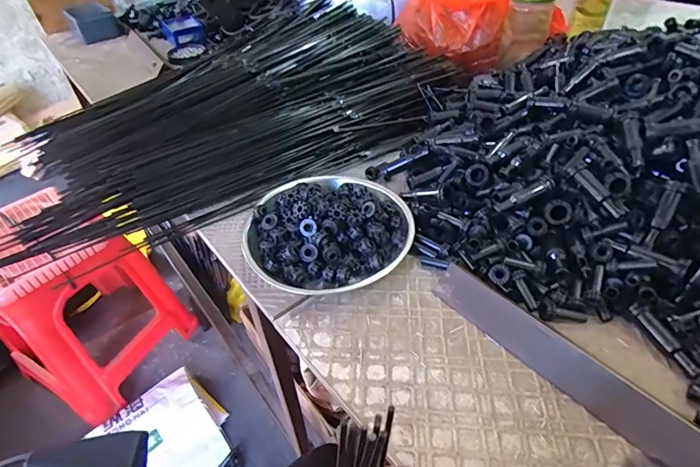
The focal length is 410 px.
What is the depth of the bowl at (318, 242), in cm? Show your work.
Opposite edges: (242, 234), (415, 234)
Actual size ≈ 19.3 cm
Size in the image = 415 - 242 = 173 px
Depth = focal length · actual size / size in the image = 410 · 19.3 / 173 = 45.7 cm
